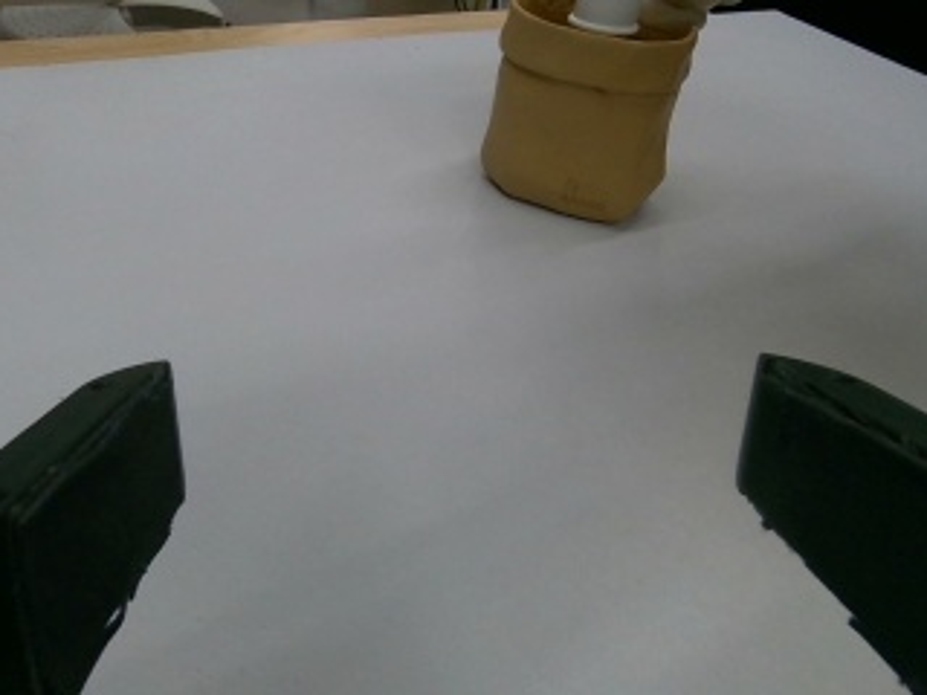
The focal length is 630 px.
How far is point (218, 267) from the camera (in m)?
0.236
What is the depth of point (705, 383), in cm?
21.7
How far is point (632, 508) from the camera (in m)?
0.179
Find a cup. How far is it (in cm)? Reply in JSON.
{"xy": [583, 123], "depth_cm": 25.2}
